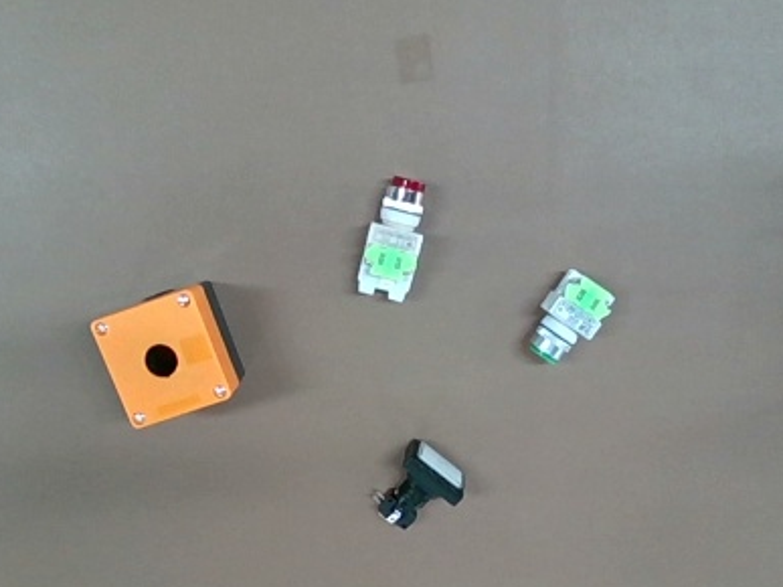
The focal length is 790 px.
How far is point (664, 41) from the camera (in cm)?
53.1
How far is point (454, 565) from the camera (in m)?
0.621
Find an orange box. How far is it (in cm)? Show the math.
Pixel: (168, 353)
Edge pixels: (113, 377), (230, 333)
Size in pixels = sqrt((230 - 113)**2 + (377 - 333)**2) = 125 px
Actual size ~ 8.3 cm
Depth = focal length * actual size / size in pixels = 790 * 8.3 / 125 = 52.5 cm
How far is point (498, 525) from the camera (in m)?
0.614
